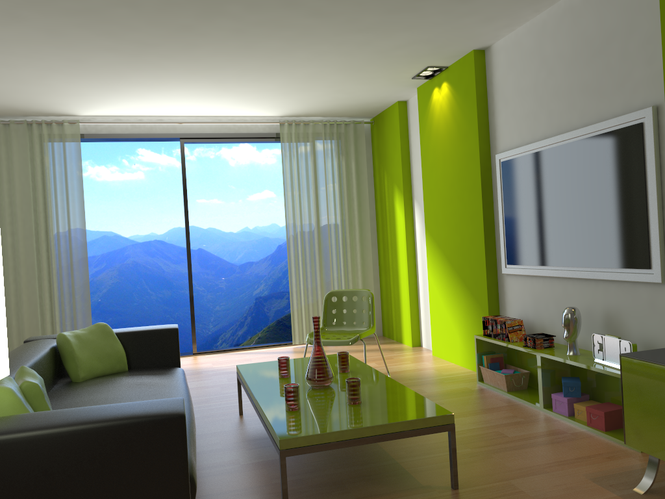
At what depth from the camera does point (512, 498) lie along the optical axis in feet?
8.22

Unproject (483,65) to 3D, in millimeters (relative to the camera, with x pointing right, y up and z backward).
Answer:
(1212, 1472, -4622)

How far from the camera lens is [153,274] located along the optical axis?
40.0ft

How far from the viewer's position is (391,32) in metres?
4.12

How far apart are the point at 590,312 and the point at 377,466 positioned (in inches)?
67.3

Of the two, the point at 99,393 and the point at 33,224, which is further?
the point at 33,224

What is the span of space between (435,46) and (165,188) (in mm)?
8969

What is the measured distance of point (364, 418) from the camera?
8.60 feet

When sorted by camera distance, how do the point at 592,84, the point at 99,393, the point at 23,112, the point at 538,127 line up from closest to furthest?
the point at 99,393, the point at 592,84, the point at 538,127, the point at 23,112

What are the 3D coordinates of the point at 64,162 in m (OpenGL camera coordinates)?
(-2.78, 0.90, -5.98)

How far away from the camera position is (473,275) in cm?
482

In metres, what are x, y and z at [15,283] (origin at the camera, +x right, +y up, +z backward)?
(-3.22, -0.35, -5.85)

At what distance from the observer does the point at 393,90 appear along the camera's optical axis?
571cm

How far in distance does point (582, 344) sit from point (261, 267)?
9.58 m

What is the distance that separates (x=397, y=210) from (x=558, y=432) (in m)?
3.44

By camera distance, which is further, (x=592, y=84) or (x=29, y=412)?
(x=592, y=84)

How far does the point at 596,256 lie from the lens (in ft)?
11.5

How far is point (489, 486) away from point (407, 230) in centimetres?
375

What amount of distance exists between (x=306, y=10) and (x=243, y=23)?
1.47ft

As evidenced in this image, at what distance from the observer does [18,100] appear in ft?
17.3

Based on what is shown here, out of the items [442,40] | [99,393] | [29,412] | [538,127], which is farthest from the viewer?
[442,40]

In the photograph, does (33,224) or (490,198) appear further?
(33,224)

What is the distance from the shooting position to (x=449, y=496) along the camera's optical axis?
256 cm
